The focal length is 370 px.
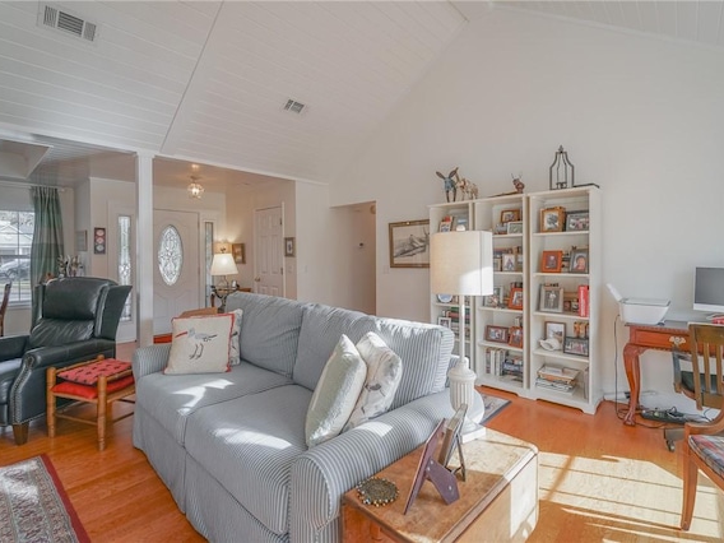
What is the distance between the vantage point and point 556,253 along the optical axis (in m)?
3.31

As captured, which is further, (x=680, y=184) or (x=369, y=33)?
(x=369, y=33)

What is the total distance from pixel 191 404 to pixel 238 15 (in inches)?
114

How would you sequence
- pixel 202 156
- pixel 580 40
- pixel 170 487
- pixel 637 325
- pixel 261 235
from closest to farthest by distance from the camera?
pixel 170 487
pixel 637 325
pixel 580 40
pixel 202 156
pixel 261 235

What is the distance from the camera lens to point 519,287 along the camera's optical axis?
141 inches

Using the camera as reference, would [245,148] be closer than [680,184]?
No

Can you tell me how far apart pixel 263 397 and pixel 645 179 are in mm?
3390

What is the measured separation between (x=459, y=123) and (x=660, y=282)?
96.4 inches

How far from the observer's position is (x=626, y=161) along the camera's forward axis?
3.21 m

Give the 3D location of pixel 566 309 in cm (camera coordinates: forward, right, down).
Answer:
(333, 179, 33)

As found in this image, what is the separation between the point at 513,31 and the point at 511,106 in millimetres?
724

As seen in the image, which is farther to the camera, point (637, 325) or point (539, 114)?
point (539, 114)

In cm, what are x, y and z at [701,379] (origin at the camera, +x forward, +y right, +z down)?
(243, 214, 68)

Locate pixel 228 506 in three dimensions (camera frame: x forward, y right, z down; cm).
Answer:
(149, -54, 95)

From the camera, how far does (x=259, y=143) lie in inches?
169

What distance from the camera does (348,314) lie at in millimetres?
2127

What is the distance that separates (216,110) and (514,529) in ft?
12.9

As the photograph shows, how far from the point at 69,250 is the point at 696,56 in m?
7.36

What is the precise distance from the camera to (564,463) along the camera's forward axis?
2.31 meters

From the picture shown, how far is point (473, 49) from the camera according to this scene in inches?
158

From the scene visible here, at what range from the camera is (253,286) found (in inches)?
241

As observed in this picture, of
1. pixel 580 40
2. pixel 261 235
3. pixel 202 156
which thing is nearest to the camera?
pixel 580 40

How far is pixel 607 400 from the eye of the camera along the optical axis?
3312mm
